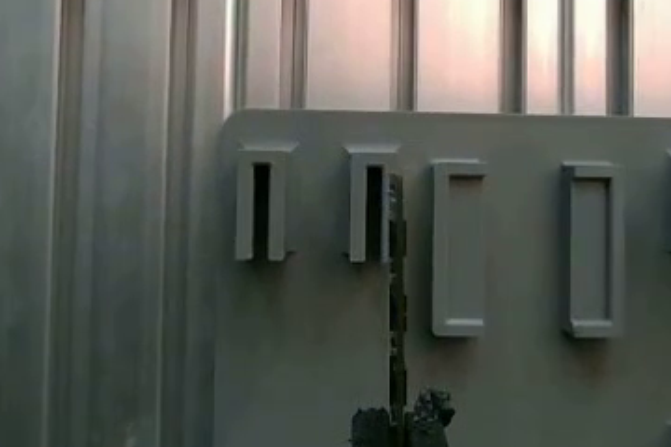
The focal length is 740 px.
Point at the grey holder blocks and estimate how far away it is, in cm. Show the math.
Location: (457, 244)
Endpoints: (458, 159), (458, 336)
Size in pixels = 336 − 159 = 177 px
Physical size ≈ 5.9 cm
Distance from the camera = focal length × physical size / size in pixels = 740 × 5.9 / 177 = 24.7 cm
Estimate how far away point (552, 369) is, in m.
0.258
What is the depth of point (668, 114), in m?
0.269
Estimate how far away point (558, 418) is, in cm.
25.7
